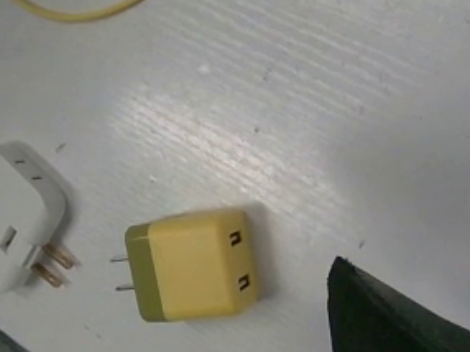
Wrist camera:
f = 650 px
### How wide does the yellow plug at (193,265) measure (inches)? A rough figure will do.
My estimate is 2in.

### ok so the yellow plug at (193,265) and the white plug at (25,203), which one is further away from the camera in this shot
The white plug, by depth.

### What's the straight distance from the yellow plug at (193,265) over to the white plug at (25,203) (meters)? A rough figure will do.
Best guess: 0.10m.

